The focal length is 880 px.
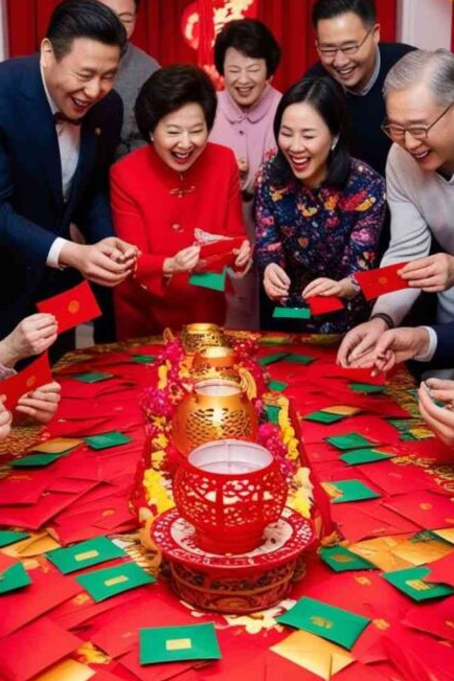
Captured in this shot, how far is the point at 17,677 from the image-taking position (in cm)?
90

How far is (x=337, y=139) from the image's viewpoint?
2427mm

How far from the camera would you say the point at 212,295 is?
2563mm

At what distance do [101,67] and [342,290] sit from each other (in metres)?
0.85

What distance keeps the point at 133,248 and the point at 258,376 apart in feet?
2.07

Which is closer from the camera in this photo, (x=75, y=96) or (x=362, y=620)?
(x=362, y=620)

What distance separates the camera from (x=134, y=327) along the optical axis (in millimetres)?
2620

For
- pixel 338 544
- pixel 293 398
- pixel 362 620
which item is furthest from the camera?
pixel 293 398

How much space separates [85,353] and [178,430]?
0.96 metres

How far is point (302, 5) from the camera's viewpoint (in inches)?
220

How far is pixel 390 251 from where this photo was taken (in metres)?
2.44

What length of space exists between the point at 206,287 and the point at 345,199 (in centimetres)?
48

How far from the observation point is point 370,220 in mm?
2441

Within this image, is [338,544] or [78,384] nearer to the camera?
[338,544]

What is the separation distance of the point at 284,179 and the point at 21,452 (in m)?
1.28

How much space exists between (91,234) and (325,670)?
2.01 m

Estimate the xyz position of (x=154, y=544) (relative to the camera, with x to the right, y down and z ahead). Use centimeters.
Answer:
(-9, 25, 106)

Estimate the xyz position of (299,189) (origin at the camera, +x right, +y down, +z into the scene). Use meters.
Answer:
(0.21, -0.43, 2.49)

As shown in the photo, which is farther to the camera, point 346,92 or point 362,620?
point 346,92

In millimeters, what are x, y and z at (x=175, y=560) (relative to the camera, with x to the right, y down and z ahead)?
(-60, 253, 1011)

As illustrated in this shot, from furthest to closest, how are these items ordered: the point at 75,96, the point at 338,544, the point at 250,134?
1. the point at 250,134
2. the point at 75,96
3. the point at 338,544

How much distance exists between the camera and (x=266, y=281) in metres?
2.36

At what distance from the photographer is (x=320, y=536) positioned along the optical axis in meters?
1.14
